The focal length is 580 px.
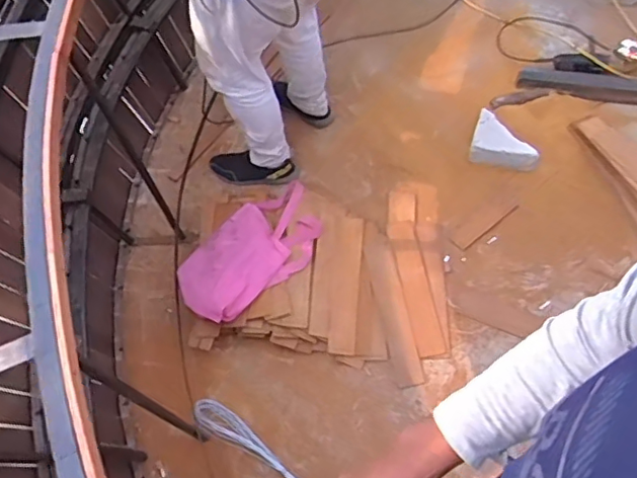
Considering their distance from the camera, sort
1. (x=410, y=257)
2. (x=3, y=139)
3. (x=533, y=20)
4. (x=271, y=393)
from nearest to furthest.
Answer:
(x=3, y=139) < (x=271, y=393) < (x=410, y=257) < (x=533, y=20)

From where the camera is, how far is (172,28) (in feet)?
6.020

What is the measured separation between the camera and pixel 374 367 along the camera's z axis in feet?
4.996

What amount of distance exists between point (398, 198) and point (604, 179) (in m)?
0.618

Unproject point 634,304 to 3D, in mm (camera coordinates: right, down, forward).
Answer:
(245, 51, 453)

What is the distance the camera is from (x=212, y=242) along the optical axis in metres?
1.554

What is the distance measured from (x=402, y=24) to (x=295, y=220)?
3.649ft

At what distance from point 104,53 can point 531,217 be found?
131.2cm

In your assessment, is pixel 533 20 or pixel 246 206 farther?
pixel 533 20

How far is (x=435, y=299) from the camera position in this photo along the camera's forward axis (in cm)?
162.7

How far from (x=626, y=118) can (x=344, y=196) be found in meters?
1.003

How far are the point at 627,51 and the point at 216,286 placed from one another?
162.9 centimetres

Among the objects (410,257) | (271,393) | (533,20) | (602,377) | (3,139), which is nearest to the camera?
(602,377)

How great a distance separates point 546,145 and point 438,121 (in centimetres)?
34.5

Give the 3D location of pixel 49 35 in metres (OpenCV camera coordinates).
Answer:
(-0.453, -0.341, 0.980)

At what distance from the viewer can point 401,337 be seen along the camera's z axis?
61.45 inches

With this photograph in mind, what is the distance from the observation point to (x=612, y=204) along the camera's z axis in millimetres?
1724

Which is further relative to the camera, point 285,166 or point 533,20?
point 533,20

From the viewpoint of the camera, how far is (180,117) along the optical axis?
6.189 ft

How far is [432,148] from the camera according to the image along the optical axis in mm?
1862

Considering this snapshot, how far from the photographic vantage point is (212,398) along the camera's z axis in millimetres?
1477

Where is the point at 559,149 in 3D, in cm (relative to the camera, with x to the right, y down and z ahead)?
(73.2, -27.2, 177.2)

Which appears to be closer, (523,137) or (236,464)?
(236,464)
